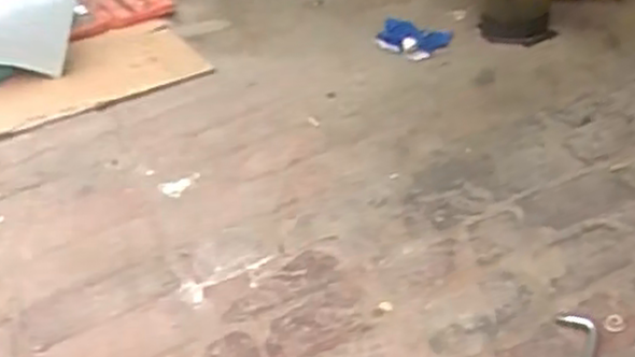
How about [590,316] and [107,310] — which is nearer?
[590,316]

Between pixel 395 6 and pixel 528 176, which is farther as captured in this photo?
pixel 395 6

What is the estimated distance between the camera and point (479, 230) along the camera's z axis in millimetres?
1268

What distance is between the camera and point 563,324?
1.06 m

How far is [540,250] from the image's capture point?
3.942ft

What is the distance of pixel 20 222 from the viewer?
157.1 centimetres

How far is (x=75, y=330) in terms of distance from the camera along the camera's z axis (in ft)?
4.11

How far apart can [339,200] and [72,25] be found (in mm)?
1234

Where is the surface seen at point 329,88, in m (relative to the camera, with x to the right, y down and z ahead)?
(0.027, -0.195, 1.750)

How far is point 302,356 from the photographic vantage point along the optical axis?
1126mm

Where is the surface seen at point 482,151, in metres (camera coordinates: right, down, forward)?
(0.301, -0.050, 1.452)

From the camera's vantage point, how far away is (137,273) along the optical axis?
1362 millimetres

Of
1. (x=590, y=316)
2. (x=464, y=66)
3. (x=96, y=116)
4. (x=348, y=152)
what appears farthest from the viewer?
(x=96, y=116)

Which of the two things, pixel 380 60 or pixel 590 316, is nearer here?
pixel 590 316

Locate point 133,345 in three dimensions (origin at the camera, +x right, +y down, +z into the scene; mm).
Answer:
(-266, 244, 1221)

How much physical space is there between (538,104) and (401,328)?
0.58 m

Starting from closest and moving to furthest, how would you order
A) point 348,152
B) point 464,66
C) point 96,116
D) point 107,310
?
point 107,310 → point 348,152 → point 464,66 → point 96,116

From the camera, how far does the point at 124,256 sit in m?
1.43

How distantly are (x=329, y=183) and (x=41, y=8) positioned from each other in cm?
128.7

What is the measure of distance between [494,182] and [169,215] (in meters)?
0.59

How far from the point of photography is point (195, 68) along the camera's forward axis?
1.93 metres

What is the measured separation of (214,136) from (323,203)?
1.359 ft

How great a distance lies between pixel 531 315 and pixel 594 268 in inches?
4.96
